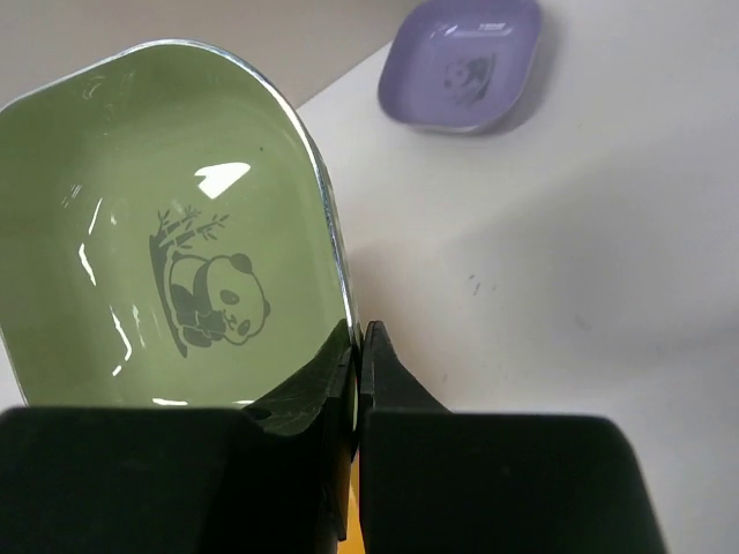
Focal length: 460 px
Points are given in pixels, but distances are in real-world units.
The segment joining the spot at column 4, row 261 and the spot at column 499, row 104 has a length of 38 cm.
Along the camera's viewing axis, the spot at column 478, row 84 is 43 cm out.
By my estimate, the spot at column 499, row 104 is 41 cm from the camera.
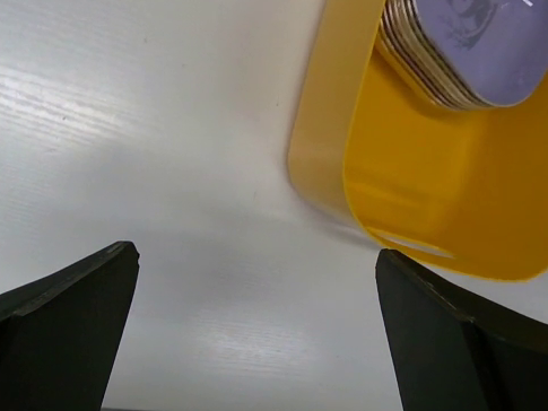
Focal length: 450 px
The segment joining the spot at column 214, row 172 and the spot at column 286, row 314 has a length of 14 cm.
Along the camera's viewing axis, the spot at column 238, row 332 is 36 cm out.
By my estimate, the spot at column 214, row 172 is 34 cm from the camera.
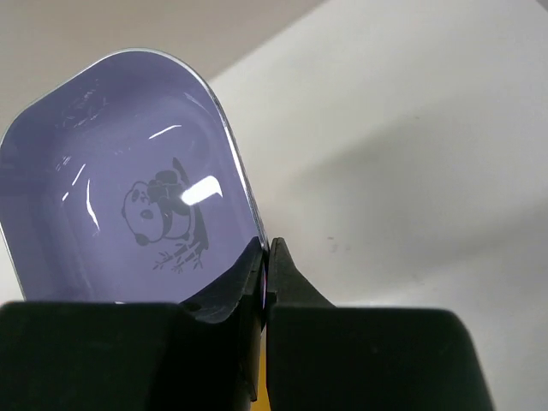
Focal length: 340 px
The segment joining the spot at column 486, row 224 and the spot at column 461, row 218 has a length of 2 cm.
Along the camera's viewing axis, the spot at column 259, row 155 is 43 cm out.
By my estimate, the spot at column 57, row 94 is 17 cm from the camera.
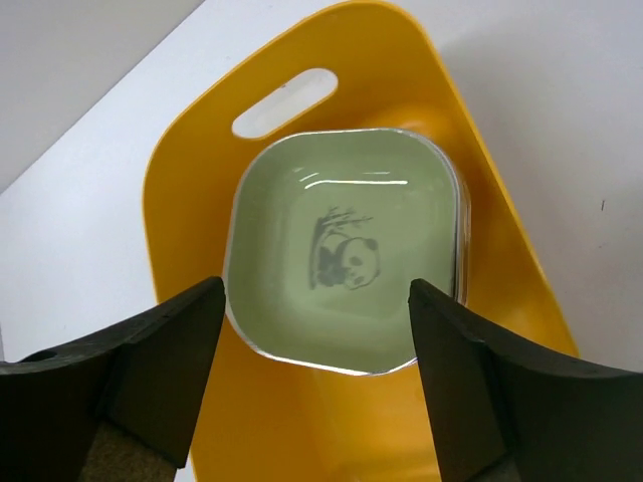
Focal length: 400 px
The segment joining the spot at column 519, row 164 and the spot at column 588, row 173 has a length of 4 cm.
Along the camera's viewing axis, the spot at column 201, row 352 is 13 cm out.
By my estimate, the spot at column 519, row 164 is 26 cm from the camera.
